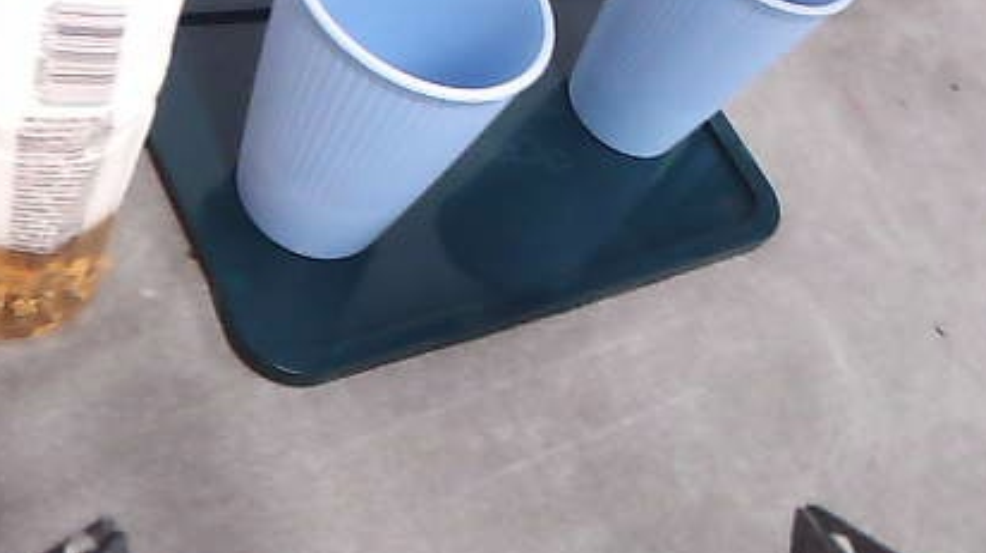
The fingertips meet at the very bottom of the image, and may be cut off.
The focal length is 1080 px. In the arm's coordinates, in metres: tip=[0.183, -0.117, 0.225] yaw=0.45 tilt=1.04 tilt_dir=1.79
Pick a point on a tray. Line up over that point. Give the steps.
Tray: at (544, 223)
Going straight down, the gripper lands: below the image
Error right in the image ≈ 0.109 m
Error up in the image ≈ 0.230 m
Image right, in the arm's axes = (cos(yaw), sin(yaw)) = (cos(0.45), sin(0.45)) = (0.900, 0.435)
Image up, in the arm's axes = (-sin(yaw), cos(yaw)) = (-0.435, 0.900)
Move = error right × image right + error up × image up = 0.109 × (0.900, 0.435) + 0.230 × (-0.435, 0.900) = (-0.002, 0.254) m
New position = tip + move = (0.183, -0.117) + (-0.002, 0.254) = (0.181, 0.137) m
Distance to move = √((-0.002)² + 0.254²) = 0.254 m
Lined up to begin with (within 0.02 m)? 0.254 ≥ 0.02, so no
